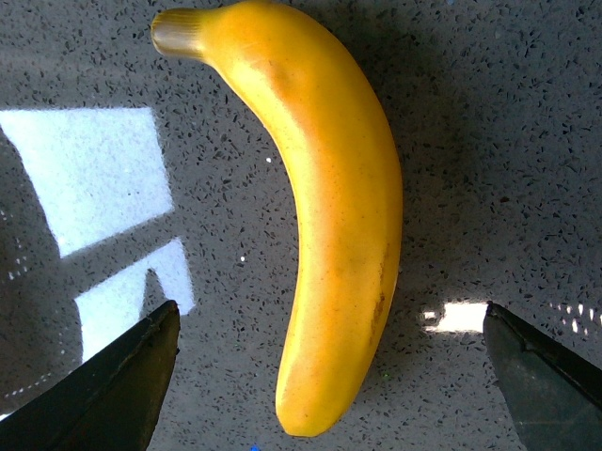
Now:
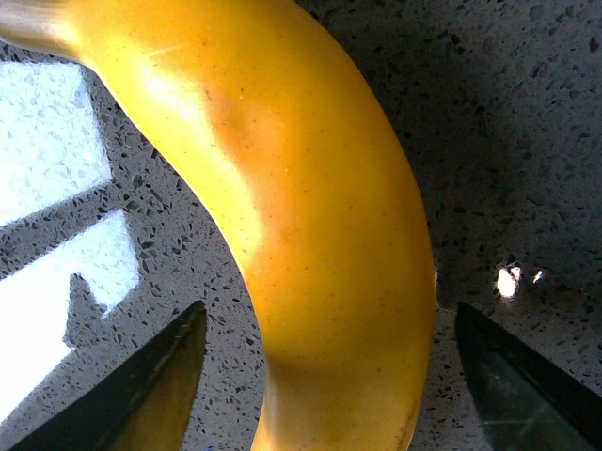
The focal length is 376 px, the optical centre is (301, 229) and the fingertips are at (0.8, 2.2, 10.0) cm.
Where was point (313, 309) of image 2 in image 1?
[323, 176]
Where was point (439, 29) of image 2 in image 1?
[403, 32]
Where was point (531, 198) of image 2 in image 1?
[473, 134]
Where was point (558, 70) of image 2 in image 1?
[477, 51]
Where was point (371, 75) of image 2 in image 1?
[364, 62]
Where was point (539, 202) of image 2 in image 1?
[479, 137]
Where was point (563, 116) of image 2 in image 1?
[486, 79]
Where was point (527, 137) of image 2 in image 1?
[464, 94]
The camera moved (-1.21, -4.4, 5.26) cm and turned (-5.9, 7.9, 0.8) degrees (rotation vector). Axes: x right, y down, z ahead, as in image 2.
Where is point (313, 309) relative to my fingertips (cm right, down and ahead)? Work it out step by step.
In image 1: (323, 176)
Lens distortion: small
Corrected for the turn = (323, 176) rotated by (5.9, -7.9, -0.8) degrees = (270, 136)
Disparity in y = 136 − 309 = -173 px
Pixels from centre = 136 − 229 = -93 px
Depth = (focal length × move down − pixels from centre × move ahead) / disparity = (376 × (-4.4) − (-93) × 5.26) / (-173) = (-1654.4 − (-489.18)) / (-173) = -1165.22 / (-173) = 6.7 cm
Right of the camera = (x − centre x) × depth / focal length = (313 − 301) × 6.7 / 376 = 0.2 cm
Down from the camera = (y − centre y) × depth / focal length = (309 − 229) × 6.7 / 376 = 1.4 cm
From the fingertips = (right, down, depth) − fingertips = (0.2, 1.4, 6.7) − (0.8, 2.2, 10.0) = (-0.6, -0.8, -3.3) cm
Between the fingers? no
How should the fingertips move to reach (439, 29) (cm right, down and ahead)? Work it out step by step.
In image 1: (403, 32)
Lens distortion: small
Corrected for the turn = (403, 32) rotated by (5.9, -7.9, -0.8) degrees = (350, -15)
Disparity in x = 350 − 439 = -89 px
Pixels from centre = 350 − 301 = 49 px
Depth = (focal length × move right − pixels from centre × move ahead) / disparity = (376 × (-1.21) − 49 × 5.26) / (-89) = (-454.96 − 257.74) / (-89) = -712.7 / (-89) = 8.0 cm
Right of the camera = (x − centre x) × depth / focal length = (439 − 301) × 8.0 / 376 = 2.9 cm
Down from the camera = (y − centre y) × depth / focal length = (29 − 229) × 8.0 / 376 = -4.3 cm
From the fingertips = (right, down, depth) − fingertips = (2.9, -4.3, 8.0) − (0.8, 2.2, 10.0) = (2.1, -6.5, -2.0) cm
Between the fingers? no
